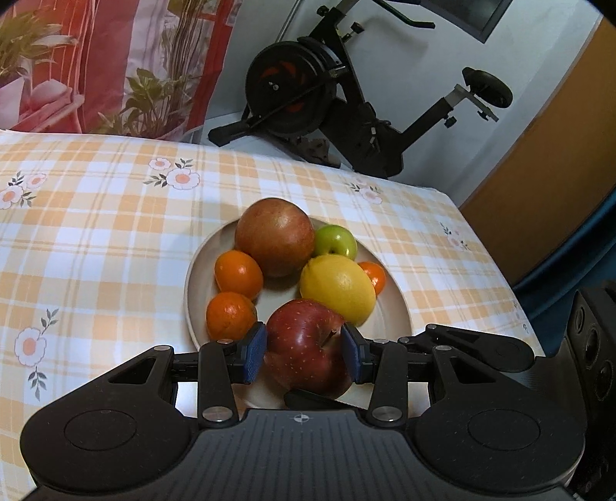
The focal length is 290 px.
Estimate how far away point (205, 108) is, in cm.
82.7
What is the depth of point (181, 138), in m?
0.823
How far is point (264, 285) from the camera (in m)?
0.240
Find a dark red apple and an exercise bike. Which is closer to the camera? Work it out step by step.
Dark red apple: pixel (304, 353), depth ≈ 14.4 cm
Exercise bike: pixel (292, 79), depth ≈ 107.0 cm
Depths: 14.4 < 107.0
Answer: dark red apple
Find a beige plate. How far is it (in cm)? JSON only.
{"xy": [390, 320], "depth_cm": 25.9}
